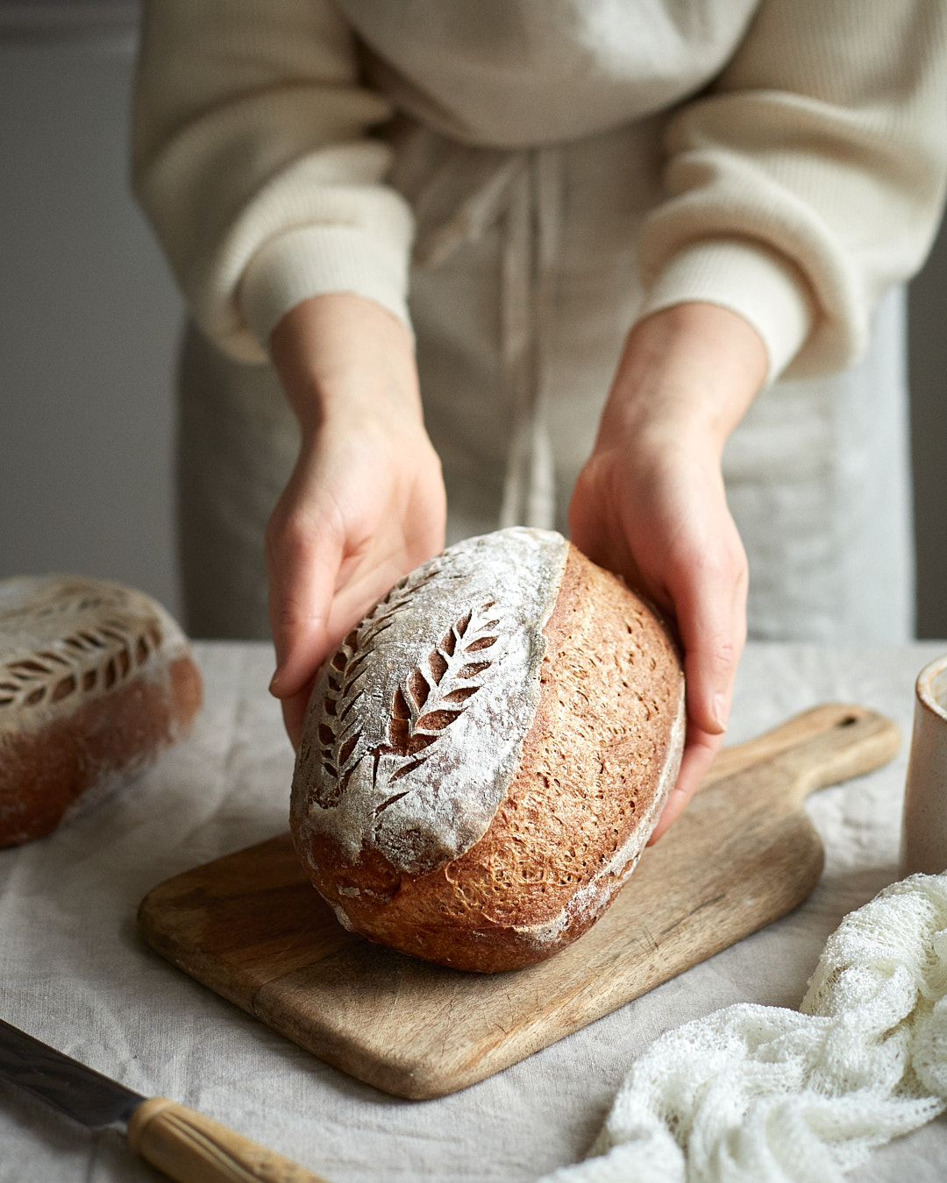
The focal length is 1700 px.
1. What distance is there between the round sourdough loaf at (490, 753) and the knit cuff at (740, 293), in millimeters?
378 mm
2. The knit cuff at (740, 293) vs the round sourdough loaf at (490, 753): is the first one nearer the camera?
no
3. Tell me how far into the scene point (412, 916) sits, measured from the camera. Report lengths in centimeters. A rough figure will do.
72 cm
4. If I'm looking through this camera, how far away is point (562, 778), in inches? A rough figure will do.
29 in
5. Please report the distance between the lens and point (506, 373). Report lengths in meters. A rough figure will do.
1.15 m
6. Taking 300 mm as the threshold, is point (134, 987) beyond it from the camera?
yes
